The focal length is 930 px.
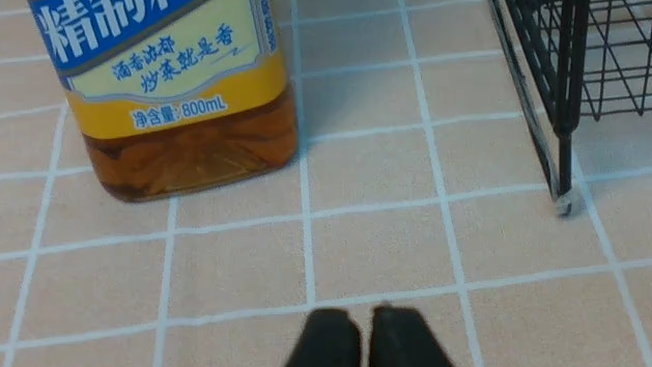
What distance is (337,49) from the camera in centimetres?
39.3

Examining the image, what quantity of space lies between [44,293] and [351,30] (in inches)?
6.77

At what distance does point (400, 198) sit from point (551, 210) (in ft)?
0.17

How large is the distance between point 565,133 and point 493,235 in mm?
43

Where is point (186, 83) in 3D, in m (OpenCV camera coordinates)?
(-0.046, -0.033, 0.306)

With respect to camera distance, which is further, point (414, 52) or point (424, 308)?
point (414, 52)

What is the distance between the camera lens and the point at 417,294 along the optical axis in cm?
29.4

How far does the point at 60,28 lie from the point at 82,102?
2.8 cm

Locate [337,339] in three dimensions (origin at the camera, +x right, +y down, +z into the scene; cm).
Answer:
(0.1, 1.7, 10.5)

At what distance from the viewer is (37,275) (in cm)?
31.5

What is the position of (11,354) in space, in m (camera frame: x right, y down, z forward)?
(-0.096, 0.052, 0.292)

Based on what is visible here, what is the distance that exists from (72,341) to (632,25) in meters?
0.25

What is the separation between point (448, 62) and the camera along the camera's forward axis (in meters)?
0.38

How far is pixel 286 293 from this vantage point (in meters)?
0.30

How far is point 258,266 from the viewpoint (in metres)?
0.31

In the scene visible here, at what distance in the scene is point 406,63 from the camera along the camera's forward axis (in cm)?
38.1

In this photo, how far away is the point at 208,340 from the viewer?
28.9cm

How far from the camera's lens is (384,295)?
11.60 inches

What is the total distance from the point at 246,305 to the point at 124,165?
6.9 centimetres

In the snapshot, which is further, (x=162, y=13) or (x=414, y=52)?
(x=414, y=52)
